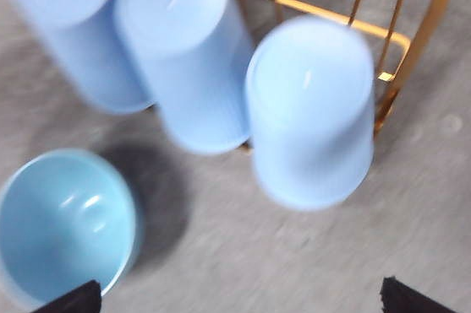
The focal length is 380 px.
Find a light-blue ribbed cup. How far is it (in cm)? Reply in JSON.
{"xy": [310, 72], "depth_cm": 16.7}
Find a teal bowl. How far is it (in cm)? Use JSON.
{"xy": [69, 227], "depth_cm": 33.4}
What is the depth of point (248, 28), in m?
0.328
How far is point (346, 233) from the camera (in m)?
0.298
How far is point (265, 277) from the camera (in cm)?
30.8
